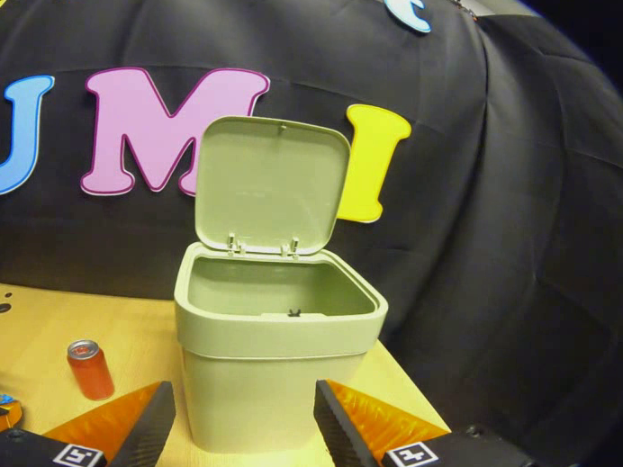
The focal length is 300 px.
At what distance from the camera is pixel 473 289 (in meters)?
0.704

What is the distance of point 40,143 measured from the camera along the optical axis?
1.171 feet

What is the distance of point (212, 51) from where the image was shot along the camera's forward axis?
1.380 ft

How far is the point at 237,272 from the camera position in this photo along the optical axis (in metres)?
0.401

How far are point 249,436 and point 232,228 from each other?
0.311 metres

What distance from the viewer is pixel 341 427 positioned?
0.292ft

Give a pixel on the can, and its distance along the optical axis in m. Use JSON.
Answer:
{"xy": [91, 370], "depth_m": 0.284}

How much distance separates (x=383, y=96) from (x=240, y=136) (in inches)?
15.91

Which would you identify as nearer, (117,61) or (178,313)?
(178,313)

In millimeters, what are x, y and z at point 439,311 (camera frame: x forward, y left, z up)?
(780, -397, -245)

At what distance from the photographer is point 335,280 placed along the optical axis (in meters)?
0.381

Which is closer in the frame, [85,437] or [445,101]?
[85,437]

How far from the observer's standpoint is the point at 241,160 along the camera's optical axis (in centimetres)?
33.7

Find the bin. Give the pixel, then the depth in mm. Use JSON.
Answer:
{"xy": [278, 354], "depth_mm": 222}

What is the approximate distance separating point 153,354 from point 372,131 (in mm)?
700

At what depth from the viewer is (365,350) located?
0.827 feet

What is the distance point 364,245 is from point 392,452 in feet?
2.176

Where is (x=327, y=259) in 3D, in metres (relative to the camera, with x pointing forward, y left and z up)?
(0.405, -0.023, -0.041)

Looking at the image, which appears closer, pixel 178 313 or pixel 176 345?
pixel 178 313
